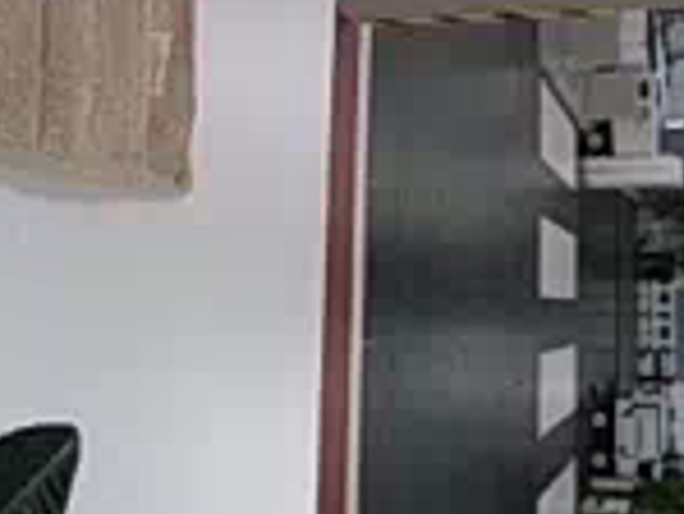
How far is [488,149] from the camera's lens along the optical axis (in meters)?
5.18

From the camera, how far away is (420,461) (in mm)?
4057

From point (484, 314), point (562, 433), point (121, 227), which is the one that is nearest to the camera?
point (121, 227)

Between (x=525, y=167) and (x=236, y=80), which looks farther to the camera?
(x=525, y=167)

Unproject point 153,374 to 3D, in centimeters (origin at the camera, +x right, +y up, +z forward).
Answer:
(-8.1, -5.1, 45.9)

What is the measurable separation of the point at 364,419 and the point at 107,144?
10.069ft

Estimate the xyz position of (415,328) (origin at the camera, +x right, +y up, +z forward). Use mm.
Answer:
(300, -278, 3981)

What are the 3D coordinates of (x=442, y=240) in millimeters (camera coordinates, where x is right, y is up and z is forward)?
(446, 73, 4313)

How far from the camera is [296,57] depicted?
0.59 metres

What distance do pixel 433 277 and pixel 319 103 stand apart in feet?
11.85

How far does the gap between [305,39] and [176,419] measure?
253 mm

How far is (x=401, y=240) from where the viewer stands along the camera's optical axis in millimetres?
3784

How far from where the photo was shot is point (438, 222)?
4.25m

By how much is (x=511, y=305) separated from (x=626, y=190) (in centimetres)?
424.9

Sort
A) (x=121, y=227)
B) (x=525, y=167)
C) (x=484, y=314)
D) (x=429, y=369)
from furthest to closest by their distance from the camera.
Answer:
(x=525, y=167), (x=484, y=314), (x=429, y=369), (x=121, y=227)

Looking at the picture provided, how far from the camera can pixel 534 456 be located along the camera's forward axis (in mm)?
6523

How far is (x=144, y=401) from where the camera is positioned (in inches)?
17.78

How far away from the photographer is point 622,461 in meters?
9.37

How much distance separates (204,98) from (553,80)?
23.494 feet

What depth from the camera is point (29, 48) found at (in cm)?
36.5

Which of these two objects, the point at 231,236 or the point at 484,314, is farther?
the point at 484,314

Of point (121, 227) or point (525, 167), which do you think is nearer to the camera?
point (121, 227)

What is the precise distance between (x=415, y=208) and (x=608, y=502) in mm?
5966
